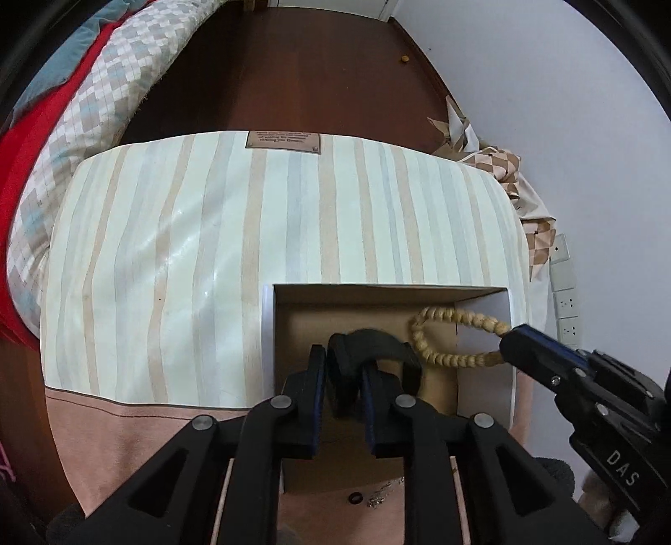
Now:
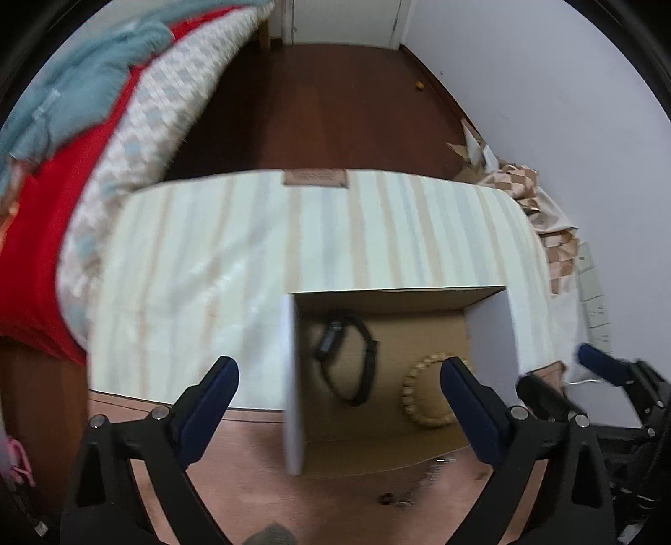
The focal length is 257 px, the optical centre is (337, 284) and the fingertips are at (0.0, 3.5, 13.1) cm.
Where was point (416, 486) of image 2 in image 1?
[386, 484]
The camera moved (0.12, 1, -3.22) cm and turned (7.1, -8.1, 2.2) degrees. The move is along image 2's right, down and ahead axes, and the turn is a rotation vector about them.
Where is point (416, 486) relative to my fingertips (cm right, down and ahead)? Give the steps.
Match in image 1: (386, 484)
Lens distortion: large, but it mostly cancels out here
Without the rotation = (386, 484) rotated by (-7.1, 8.1, -2.2) degrees = (443, 549)
Disparity in y = 549 - 486 = 63 px
Pixels from centre = 549 - 284 = 265 px
Depth = (focal length * move down - pixels from centre * move ahead) / disparity = (257 * 1 - 265 * (-3.22)) / 63 = (257 - (-853.3)) / 63 = 1110.3 / 63 = 17.6 cm
Right of the camera ~ 7.3 cm
Down from the camera ~ 18.7 cm
Offset = (right, down, depth) - fingertips = (7.3, 18.7, 17.6) - (0.0, 3.5, 13.1) = (7.3, 15.2, 4.5) cm
If I closed now, would that point be between the fingertips? no
